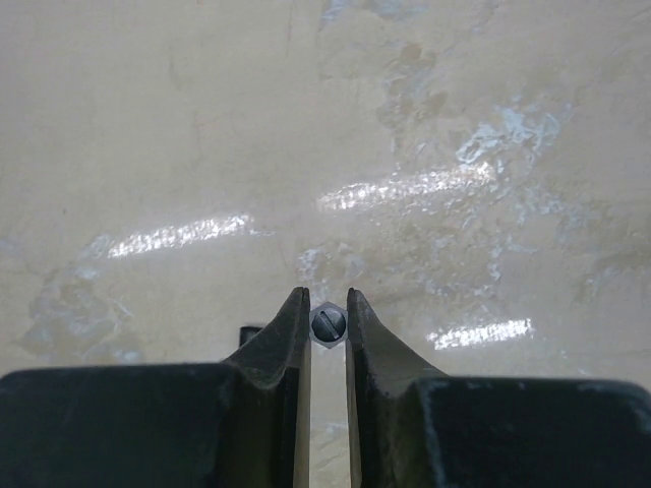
Euclidean distance pixel x=492, y=113 to pixel x=612, y=283 (inches)	5.4
estimated depth of pixel x=612, y=283 (inches)	10.3
pixel x=492, y=113 distance from viewpoint (inches)	10.5
est. distance pixel x=542, y=397 to pixel x=19, y=37 (inches)	16.1
pixel x=542, y=397 depth value (inches)	1.3
pixel x=119, y=182 camera distance (inches)	11.7
3D distance between pixel x=600, y=217 and pixel x=119, y=182 (inches)	13.4
